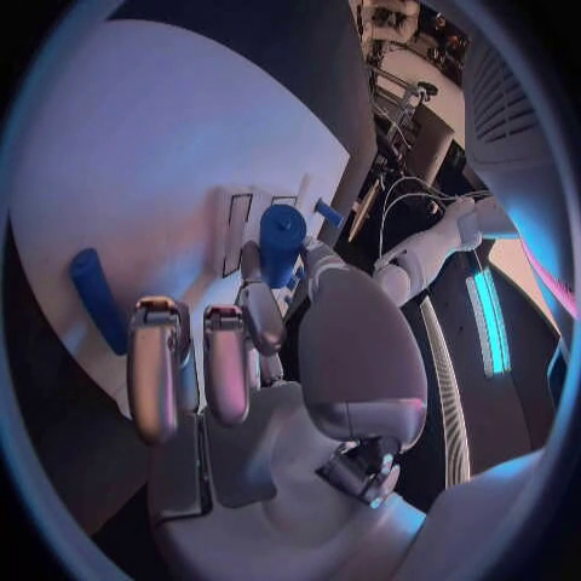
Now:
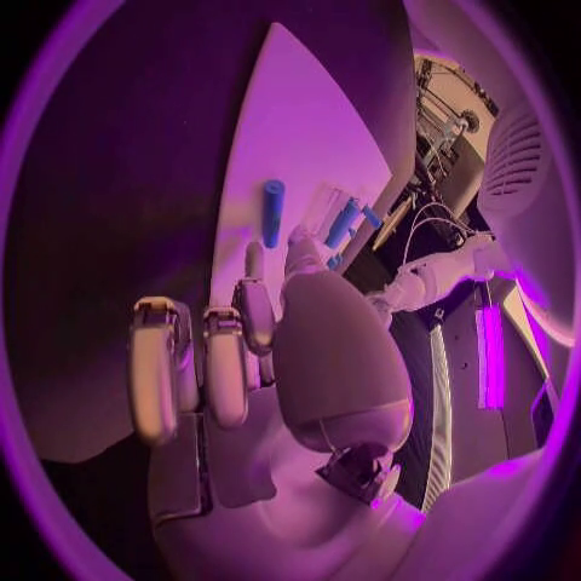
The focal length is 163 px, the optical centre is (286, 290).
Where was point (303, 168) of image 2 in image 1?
[153, 193]
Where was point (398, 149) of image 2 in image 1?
[352, 120]
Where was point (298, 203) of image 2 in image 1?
[179, 247]
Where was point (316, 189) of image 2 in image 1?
[207, 210]
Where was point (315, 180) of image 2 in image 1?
[195, 199]
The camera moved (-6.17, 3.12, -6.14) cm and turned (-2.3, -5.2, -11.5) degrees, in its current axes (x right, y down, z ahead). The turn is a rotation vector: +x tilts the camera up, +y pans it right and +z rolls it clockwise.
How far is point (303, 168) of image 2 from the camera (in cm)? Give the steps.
In image 1: (153, 193)
Lens distortion: too large to triangulate
Depth by eye ≈ 12.0 cm
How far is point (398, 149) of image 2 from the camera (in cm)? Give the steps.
In image 1: (352, 120)
Lens distortion: too large to triangulate
Depth by eye ≈ 22.7 cm
